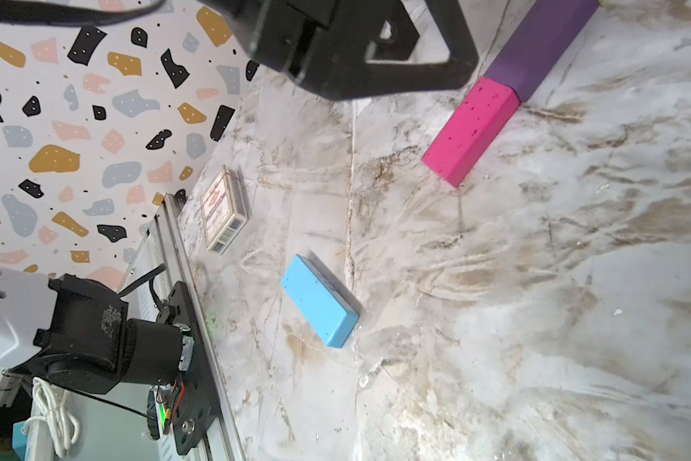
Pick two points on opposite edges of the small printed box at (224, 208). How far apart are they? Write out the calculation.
Physical span ≈ 9.0 cm
Opposite edges: (220, 171), (228, 245)
Apparent span = √((228 − 220)² + (245 − 171)²) = 74 px
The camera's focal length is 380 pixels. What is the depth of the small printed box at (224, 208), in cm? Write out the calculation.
Depth = focal length × physical span / apparent span = 380 × 9.0 / 74 = 46.2 cm
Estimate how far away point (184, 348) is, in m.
0.41
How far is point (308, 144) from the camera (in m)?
0.38
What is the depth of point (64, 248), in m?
0.61
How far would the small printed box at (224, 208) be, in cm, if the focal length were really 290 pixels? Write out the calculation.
Depth = focal length × physical span / apparent span = 290 × 9.0 / 74 = 35.3 cm
